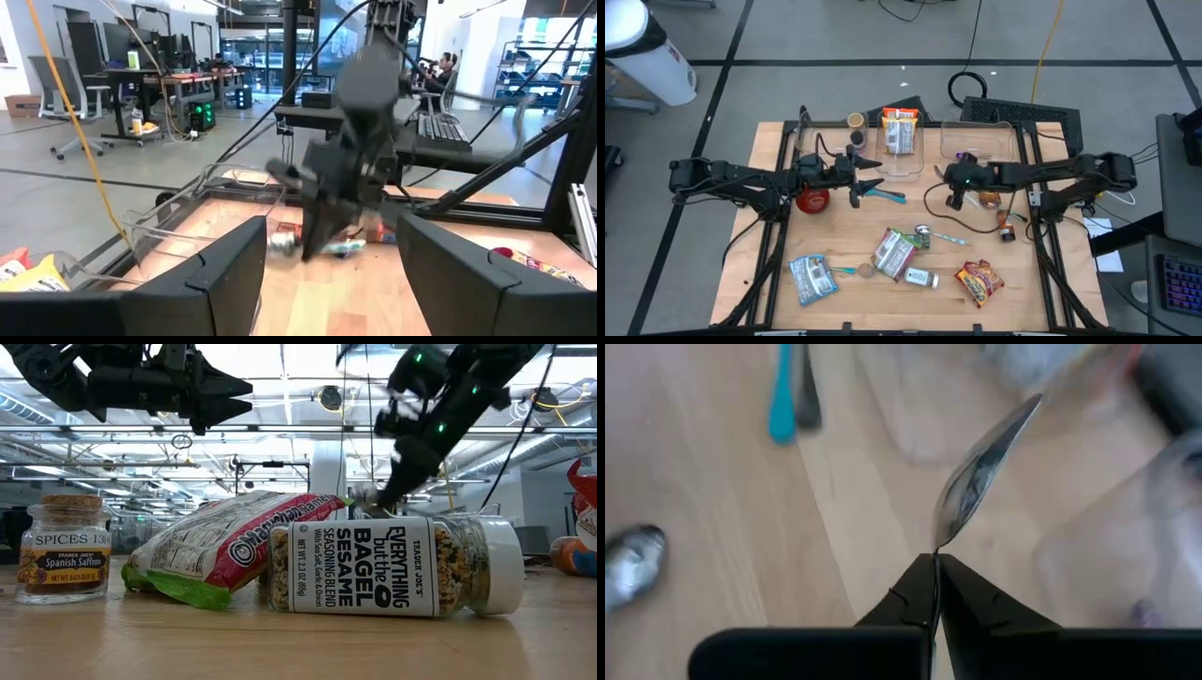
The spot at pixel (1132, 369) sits 0.277 metres from the camera.
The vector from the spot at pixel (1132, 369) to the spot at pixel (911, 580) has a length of 0.325 metres.
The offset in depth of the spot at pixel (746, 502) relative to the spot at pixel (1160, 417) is -0.073 metres.
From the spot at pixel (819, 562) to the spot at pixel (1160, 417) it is 0.318 metres.
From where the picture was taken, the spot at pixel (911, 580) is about 0.081 metres away.
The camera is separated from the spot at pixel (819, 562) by 0.190 metres.
